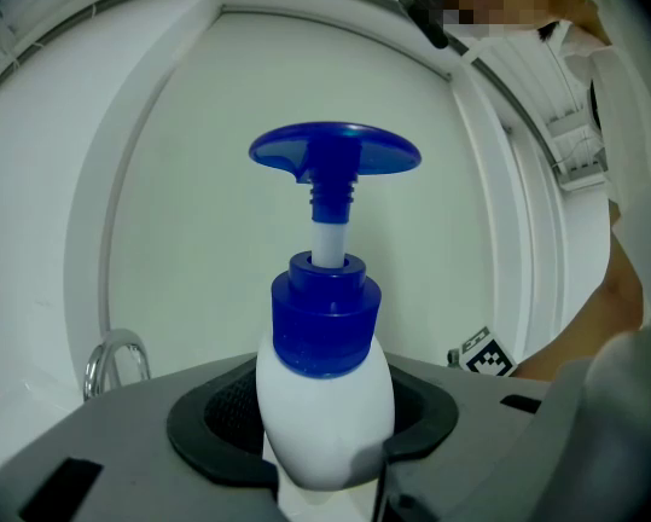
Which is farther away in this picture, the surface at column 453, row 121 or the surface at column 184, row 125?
the surface at column 453, row 121

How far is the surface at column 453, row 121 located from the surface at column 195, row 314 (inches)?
about 59.3 inches

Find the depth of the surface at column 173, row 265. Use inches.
about 14.3 inches

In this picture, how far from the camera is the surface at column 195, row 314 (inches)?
about 14.8 inches

